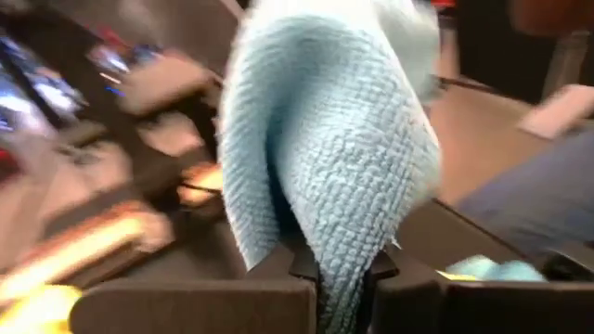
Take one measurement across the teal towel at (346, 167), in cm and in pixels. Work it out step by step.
Real span ≈ 6.2 cm
Endpoints: (222, 167), (440, 167)
Apparent span = 440 − 222 = 218 px
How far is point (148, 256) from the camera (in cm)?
53.8
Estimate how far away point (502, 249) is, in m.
0.38
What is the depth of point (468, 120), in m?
1.86
